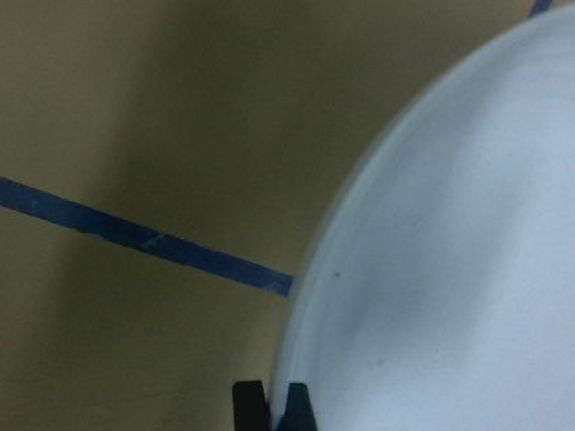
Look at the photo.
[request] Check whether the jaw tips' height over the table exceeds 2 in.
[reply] yes
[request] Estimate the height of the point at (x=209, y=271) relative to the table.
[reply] ~0 in
